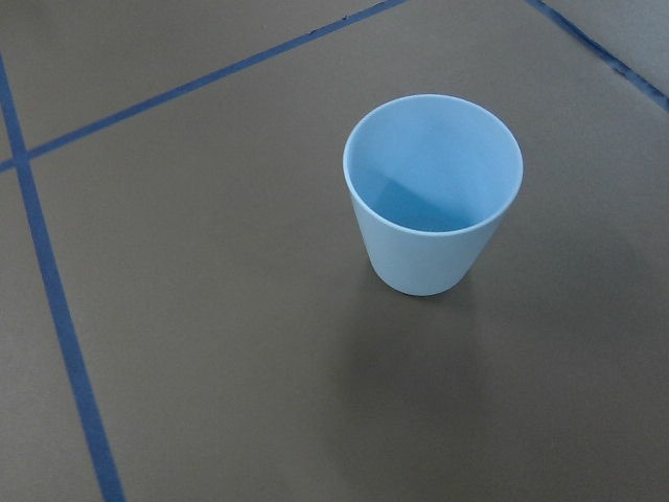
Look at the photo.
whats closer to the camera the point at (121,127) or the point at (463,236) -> the point at (463,236)
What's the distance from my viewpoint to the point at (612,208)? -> approximately 287 mm
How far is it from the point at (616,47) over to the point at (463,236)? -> approximately 254 mm
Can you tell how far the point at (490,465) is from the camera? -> approximately 227 mm
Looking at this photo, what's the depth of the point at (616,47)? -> approximately 350 mm
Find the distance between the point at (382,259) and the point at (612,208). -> approximately 149 mm
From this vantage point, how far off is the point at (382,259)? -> approximately 244 mm
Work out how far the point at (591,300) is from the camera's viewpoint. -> approximately 261 mm
